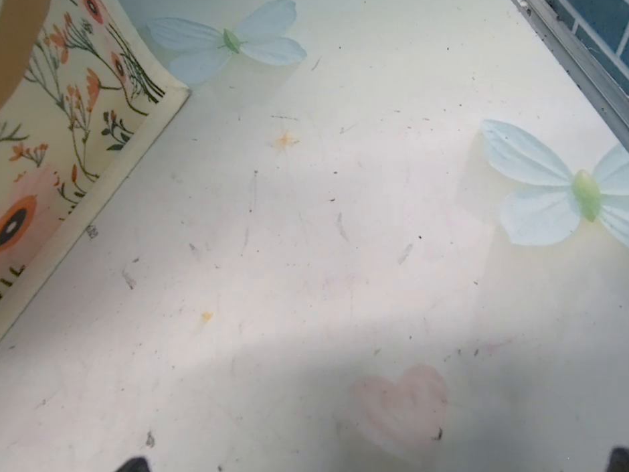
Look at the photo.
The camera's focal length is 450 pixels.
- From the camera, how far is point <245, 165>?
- 25 centimetres.
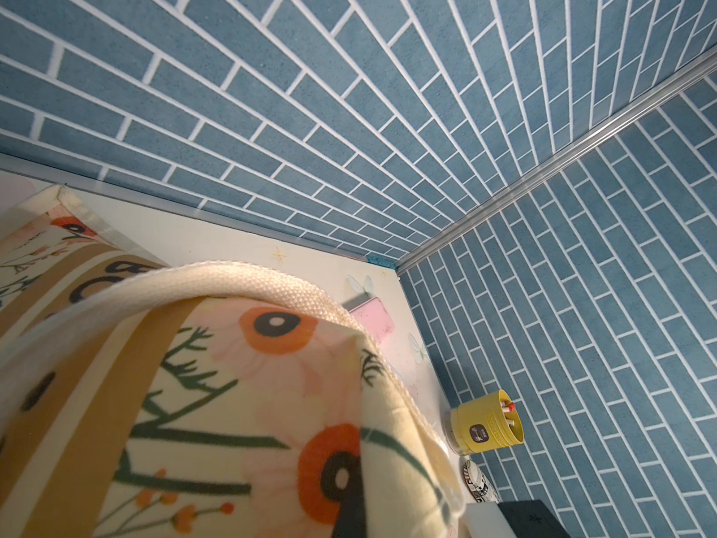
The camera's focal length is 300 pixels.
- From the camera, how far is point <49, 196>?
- 34 centimetres.
